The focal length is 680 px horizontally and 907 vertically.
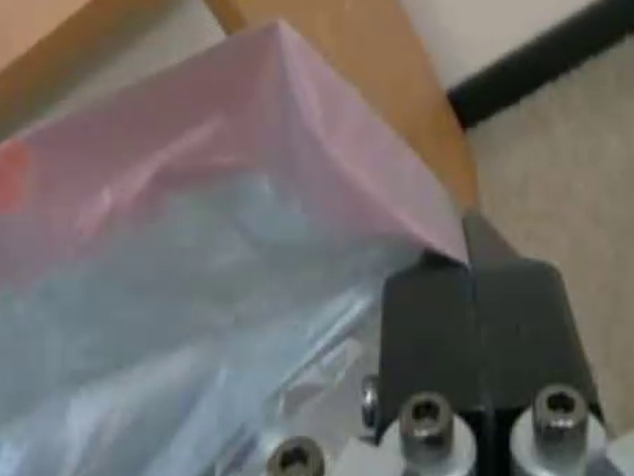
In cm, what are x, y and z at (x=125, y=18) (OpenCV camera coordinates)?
(-9.9, -8.7, 37.0)

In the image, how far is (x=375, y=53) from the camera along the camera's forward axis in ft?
1.89

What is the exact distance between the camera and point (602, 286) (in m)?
0.63

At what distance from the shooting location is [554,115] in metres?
0.78

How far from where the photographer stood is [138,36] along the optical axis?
377 millimetres

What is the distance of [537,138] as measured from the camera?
77.4 cm

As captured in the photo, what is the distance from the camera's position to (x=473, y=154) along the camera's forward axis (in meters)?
0.82

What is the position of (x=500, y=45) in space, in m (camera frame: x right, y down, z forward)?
(0.220, -0.173, 0.779)

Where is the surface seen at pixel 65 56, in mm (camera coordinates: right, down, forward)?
(-130, -73, 375)

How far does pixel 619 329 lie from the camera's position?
1.973 feet

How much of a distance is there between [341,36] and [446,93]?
0.34 m

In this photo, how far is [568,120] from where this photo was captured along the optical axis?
75.9 cm

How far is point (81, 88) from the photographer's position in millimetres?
396
